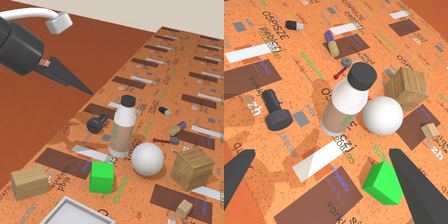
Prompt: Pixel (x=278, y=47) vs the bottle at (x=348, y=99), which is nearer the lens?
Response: bottle at (x=348, y=99)

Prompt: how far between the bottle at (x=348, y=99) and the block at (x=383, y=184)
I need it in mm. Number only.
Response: 127

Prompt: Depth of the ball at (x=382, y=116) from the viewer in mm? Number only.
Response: 255

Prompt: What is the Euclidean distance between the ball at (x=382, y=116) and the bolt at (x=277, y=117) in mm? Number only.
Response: 155

